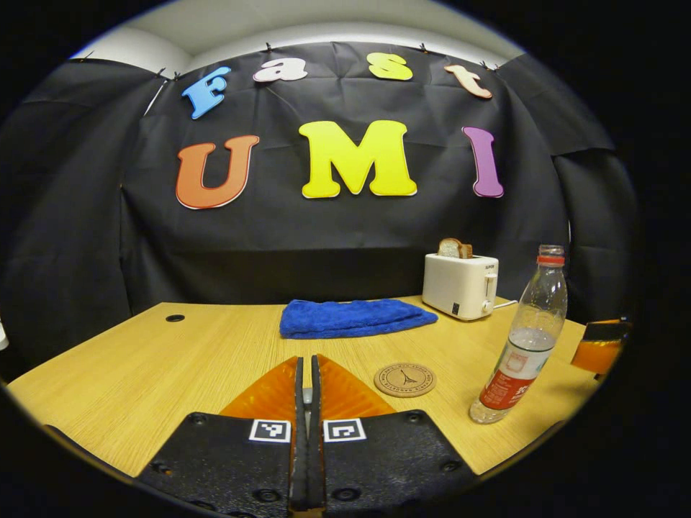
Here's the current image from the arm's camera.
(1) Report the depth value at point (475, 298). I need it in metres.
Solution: Around 0.432m.
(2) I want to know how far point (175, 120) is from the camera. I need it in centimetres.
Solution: Around 55.7cm.
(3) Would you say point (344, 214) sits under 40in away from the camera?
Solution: Yes.
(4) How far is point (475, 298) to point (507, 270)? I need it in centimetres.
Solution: Around 37.8cm.
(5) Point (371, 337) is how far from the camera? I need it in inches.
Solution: Around 16.2in.
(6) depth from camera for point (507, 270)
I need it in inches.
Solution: Around 26.2in.
